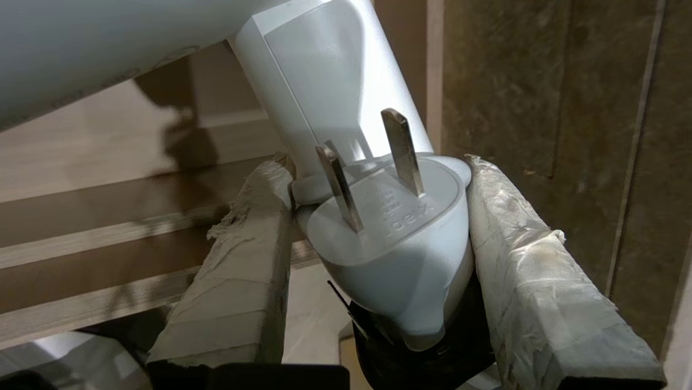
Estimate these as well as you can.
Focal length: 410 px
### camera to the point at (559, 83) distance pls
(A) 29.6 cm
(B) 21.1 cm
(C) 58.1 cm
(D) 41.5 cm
(D)

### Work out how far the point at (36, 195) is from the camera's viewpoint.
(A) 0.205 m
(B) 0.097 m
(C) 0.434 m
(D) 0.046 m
(C)

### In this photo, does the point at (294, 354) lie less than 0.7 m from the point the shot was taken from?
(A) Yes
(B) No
(B)

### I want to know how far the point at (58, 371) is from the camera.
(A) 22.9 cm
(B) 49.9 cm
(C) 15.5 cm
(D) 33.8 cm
(B)

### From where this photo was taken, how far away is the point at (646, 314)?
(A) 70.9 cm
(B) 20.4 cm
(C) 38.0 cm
(C)

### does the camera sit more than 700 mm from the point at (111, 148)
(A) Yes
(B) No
(B)

